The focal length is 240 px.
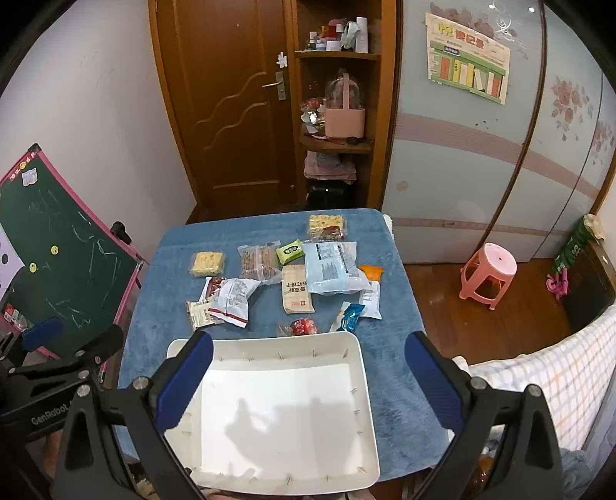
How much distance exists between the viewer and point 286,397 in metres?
0.352

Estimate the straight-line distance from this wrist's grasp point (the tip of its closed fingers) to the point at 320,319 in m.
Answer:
0.326

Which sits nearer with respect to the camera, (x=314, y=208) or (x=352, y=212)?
(x=352, y=212)

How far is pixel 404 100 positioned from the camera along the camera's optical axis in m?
0.643

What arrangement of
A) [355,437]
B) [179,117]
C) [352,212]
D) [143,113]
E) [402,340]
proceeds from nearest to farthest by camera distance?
[355,437] < [402,340] < [352,212] < [143,113] < [179,117]

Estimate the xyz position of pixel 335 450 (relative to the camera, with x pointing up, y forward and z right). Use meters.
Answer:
(-0.298, 0.288, 0.044)

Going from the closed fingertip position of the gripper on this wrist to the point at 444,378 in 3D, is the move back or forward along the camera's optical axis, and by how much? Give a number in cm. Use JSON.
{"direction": "back", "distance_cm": 5.7}

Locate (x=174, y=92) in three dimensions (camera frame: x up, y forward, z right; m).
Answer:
(1.126, 1.034, -0.874)

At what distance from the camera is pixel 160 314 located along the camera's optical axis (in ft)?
1.500

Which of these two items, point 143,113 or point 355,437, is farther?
point 143,113

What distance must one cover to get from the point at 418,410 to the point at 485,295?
4.025 feet

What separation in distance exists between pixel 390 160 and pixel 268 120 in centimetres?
87.1

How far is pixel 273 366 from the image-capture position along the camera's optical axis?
388 mm

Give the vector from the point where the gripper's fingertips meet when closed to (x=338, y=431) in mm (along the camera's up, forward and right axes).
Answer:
(-234, 181, 47)

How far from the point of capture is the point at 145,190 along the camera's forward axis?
1.087 metres

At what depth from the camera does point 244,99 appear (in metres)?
1.148

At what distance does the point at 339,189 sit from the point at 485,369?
1.077 meters

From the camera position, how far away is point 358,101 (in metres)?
0.801

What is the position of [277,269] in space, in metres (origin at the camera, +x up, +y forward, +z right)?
(-0.011, 0.496, -0.067)

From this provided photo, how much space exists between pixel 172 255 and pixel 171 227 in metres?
1.036

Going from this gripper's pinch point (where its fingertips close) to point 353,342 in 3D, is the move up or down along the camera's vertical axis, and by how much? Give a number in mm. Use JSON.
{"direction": "down", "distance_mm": 84}

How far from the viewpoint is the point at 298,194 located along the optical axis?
5.555ft

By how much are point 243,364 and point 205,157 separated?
5.114 ft

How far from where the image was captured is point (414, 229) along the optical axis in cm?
113.8

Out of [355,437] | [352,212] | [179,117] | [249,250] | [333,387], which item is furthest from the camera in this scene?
[179,117]

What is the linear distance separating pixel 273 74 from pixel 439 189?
43.78 inches

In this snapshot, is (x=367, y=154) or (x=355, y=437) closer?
(x=355, y=437)
